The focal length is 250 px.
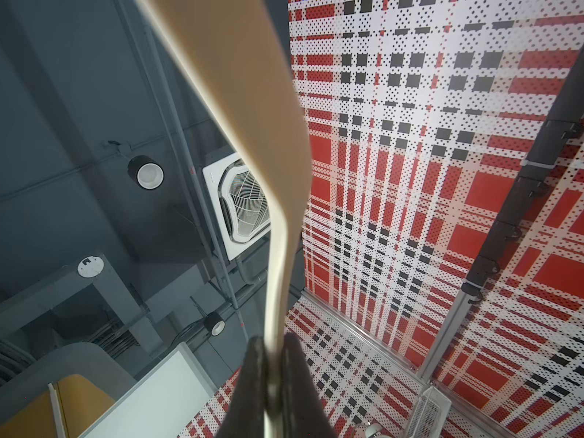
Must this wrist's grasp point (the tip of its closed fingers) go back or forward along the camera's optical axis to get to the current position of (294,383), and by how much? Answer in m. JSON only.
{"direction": "back", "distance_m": 0.026}

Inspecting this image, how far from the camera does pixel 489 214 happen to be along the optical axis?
49.4cm

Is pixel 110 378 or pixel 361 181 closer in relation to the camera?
pixel 361 181

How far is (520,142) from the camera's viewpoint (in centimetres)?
41.5

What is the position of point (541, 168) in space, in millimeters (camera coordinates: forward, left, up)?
(386, -358, 68)

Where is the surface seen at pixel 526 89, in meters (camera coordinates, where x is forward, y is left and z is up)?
(0.379, -0.335, 0.174)

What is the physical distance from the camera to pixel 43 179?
1678mm

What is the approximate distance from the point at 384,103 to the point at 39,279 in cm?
273.9

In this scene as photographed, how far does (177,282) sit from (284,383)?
100.29 inches

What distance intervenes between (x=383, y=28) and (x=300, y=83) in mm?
211

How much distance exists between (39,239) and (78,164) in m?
0.63

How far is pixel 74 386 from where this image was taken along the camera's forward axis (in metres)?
1.45

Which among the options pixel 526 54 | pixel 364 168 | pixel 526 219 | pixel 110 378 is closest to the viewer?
pixel 526 54

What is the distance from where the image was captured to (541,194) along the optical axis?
430 millimetres

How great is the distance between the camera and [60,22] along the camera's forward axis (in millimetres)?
1478

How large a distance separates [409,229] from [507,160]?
0.23 meters

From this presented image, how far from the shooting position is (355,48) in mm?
489

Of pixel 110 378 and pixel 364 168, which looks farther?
pixel 110 378

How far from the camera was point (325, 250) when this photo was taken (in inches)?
34.30

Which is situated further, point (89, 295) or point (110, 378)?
point (89, 295)

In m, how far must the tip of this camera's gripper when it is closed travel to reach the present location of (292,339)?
0.01

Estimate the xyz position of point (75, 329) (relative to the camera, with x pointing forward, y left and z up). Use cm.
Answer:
(191.2, 181.4, -86.3)

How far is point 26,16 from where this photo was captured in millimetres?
1365

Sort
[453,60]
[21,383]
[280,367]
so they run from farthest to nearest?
[21,383]
[453,60]
[280,367]

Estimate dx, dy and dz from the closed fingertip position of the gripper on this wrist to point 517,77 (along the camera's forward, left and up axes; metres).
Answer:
(0.283, -0.330, 0.239)

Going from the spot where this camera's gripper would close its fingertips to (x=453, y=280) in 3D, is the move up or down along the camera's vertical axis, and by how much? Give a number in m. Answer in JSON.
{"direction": "down", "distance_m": 0.083}

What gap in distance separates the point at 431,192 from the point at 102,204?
2486 mm
